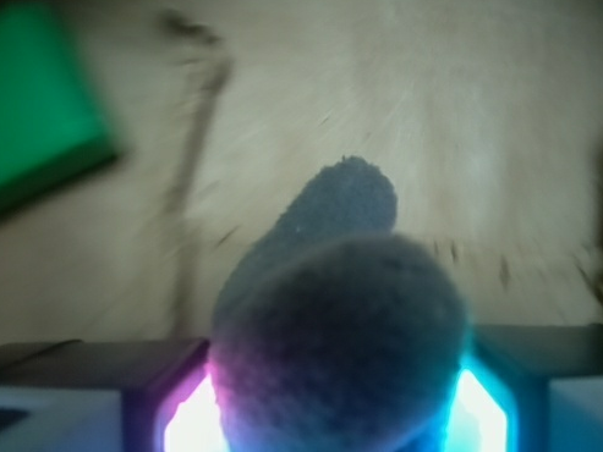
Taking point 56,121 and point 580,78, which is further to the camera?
point 580,78

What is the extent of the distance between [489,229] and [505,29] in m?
0.05

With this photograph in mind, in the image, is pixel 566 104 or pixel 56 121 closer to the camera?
pixel 56 121

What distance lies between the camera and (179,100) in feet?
0.29

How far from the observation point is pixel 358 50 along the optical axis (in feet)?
0.31

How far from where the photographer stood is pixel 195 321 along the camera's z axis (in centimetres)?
8.8

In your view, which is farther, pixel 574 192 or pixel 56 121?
pixel 574 192

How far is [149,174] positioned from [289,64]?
4.0 centimetres

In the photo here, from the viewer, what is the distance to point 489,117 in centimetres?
9.8

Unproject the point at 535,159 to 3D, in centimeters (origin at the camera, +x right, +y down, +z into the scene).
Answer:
(5.9, -1.7, 9.9)

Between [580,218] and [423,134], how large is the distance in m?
0.05

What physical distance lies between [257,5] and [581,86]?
8.5cm

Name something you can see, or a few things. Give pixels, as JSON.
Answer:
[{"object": "gray animal", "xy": [333, 364]}]

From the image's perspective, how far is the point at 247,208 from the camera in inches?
3.60

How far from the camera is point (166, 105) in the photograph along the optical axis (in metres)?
0.09

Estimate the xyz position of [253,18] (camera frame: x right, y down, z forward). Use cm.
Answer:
(-1.1, -4.7, 9.1)

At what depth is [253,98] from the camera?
0.09 m

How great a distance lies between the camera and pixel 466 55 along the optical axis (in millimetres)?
97
